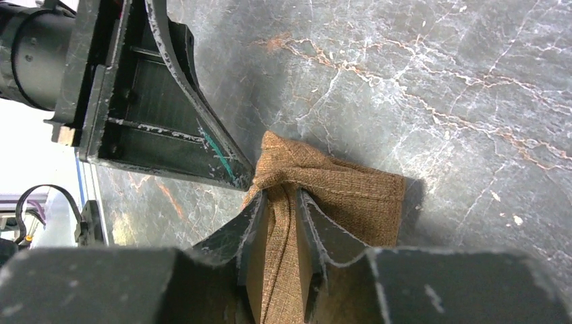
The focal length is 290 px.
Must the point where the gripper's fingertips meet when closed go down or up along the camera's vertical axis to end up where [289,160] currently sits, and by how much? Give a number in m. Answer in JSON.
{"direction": "up", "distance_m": 0.018}

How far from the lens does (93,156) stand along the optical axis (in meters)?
0.142

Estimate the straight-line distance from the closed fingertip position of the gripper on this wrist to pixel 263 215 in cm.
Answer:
3.4

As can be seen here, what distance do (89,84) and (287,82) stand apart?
111 mm

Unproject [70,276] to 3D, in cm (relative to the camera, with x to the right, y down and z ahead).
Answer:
(-2.4, 1.3, 3.2)

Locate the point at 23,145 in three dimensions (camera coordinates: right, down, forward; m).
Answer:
(-0.486, -0.033, 0.539)

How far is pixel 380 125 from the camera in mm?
145

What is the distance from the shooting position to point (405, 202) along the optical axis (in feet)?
0.439

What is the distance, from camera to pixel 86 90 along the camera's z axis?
14.7 centimetres

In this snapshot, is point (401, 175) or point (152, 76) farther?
point (152, 76)

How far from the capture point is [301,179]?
14.9 centimetres

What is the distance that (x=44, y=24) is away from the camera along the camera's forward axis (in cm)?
15.5

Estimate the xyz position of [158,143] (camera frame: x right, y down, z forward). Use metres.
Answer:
(-0.070, -0.011, 0.161)

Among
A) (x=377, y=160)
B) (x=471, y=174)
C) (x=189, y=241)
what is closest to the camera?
(x=471, y=174)

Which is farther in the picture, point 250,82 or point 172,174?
point 250,82

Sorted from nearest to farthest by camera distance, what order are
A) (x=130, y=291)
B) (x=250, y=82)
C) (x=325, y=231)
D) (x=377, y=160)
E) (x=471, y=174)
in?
1. (x=130, y=291)
2. (x=325, y=231)
3. (x=471, y=174)
4. (x=377, y=160)
5. (x=250, y=82)

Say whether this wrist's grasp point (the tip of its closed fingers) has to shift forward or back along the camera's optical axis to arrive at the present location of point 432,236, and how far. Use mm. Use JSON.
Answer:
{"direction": "back", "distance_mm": 24}

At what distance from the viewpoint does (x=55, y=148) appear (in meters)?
0.578

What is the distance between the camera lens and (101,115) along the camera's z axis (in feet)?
0.470

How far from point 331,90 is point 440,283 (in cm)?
14.6

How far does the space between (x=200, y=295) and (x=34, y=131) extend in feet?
2.193

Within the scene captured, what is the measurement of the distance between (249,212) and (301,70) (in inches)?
4.31

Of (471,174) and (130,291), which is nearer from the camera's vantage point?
(130,291)

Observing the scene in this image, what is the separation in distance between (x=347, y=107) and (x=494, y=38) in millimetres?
69

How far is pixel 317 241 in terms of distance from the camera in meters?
0.082

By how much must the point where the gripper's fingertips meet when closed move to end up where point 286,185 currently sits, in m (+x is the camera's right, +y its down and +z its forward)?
(0.003, -0.005, 0.008)

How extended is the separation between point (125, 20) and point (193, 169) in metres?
0.083
